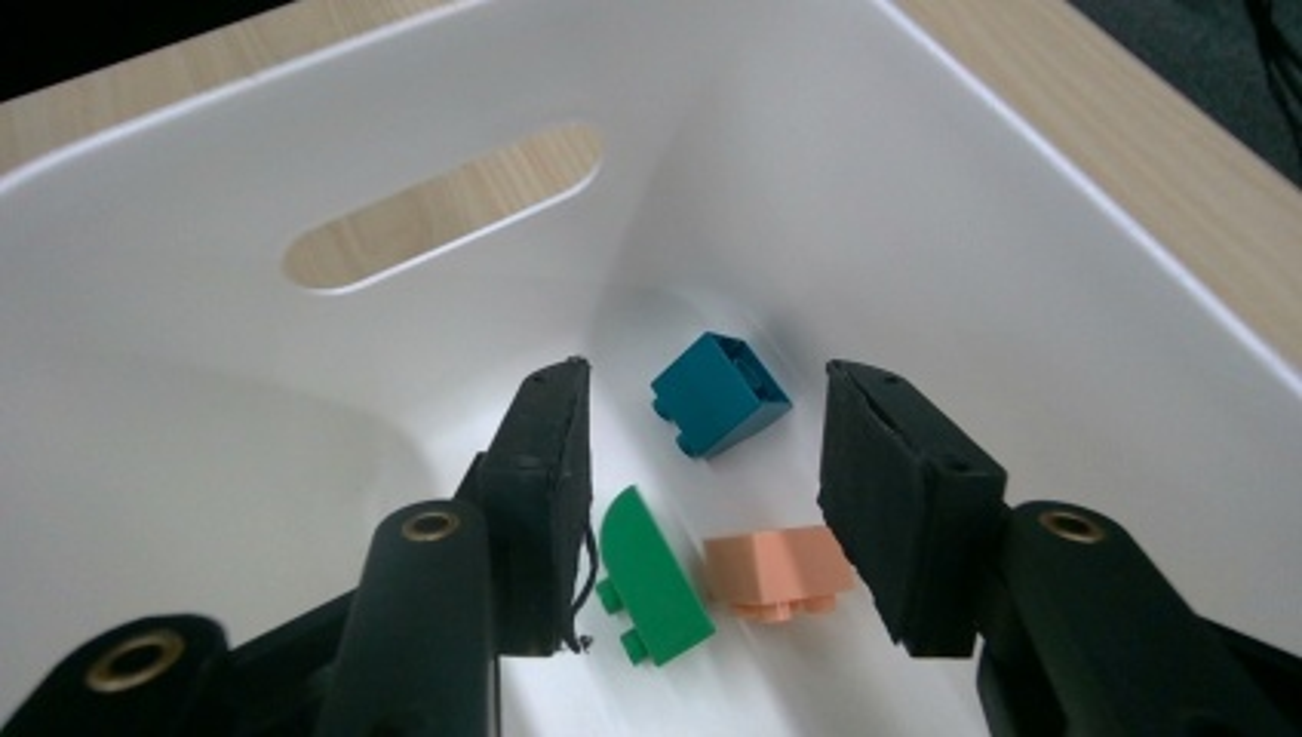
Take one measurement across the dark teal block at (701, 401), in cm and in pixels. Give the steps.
True size ≈ 3.7 cm
Endpoints: (670, 423), (760, 363)
Apparent size = √((760 − 670)² + (423 − 363)²) = 108 px
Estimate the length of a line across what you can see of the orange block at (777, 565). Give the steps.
True size ≈ 2.5 cm
Endpoints: (772, 529), (785, 617)
Apparent size = √((785 − 772)² + (617 − 529)²) = 89 px
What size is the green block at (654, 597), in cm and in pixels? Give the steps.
True size ≈ 4.7 cm
Endpoints: (606, 514), (684, 650)
Apparent size = √((684 − 606)² + (650 − 514)²) = 157 px
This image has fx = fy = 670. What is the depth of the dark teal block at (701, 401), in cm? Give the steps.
Depth = focal length × true size ÷ apparent size = 670 × 3.7 ÷ 108 = 23.0 cm
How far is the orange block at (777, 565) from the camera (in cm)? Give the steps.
Depth = focal length × true size ÷ apparent size = 670 × 2.5 ÷ 89 = 18.8 cm
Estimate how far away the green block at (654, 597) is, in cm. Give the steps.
Depth = focal length × true size ÷ apparent size = 670 × 4.7 ÷ 157 = 20.1 cm
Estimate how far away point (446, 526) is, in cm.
6.6
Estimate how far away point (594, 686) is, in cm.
20.8
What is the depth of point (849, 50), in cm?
14.0
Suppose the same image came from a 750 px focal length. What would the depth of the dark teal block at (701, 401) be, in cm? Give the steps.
Depth = focal length × true size ÷ apparent size = 750 × 3.7 ÷ 108 = 25.7 cm
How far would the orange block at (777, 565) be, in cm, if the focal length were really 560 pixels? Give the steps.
Depth = focal length × true size ÷ apparent size = 560 × 2.5 ÷ 89 = 15.7 cm
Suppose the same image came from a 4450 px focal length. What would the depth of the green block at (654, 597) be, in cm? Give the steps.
Depth = focal length × true size ÷ apparent size = 4450 × 4.7 ÷ 157 = 133.2 cm
